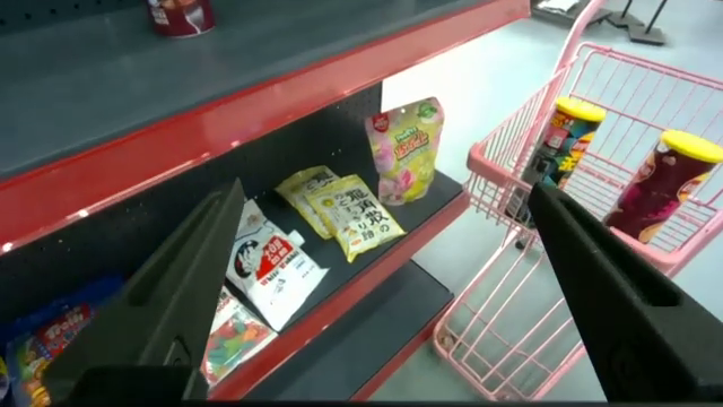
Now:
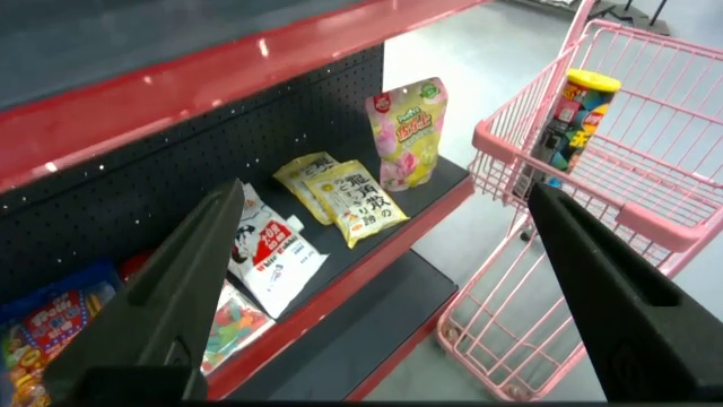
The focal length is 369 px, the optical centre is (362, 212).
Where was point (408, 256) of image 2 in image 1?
[408, 266]
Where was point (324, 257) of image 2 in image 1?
[325, 271]
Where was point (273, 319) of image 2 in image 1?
[276, 331]
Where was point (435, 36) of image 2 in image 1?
hidden
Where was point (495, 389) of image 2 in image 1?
[489, 396]
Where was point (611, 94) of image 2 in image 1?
[598, 122]
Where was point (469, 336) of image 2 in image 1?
[464, 344]
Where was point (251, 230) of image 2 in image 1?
[254, 245]
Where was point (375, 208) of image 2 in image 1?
[374, 223]
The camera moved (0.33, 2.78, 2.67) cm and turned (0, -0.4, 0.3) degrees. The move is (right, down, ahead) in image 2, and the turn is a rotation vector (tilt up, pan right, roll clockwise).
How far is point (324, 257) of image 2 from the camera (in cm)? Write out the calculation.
Match in image 1: (325, 271)
Lens distortion: small
Without the rotation = (325, 271) rotated by (0, 0.4, -0.3) degrees = (328, 271)
Shift in y = 271 − 257 = 14 px
Pixels from centre = 271 − 212 = 59 px
Depth = (focal length × move down − pixels from centre × move ahead) ÷ shift = (369 × 2.78 − 59 × 2.67) ÷ 14 = (1025.82 − 157.53) ÷ 14 = 868.29 ÷ 14 = 62.0 cm
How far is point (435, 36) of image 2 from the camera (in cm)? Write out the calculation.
Match in image 1: hidden, so can't triangulate
Depth ≈ 273.1 cm
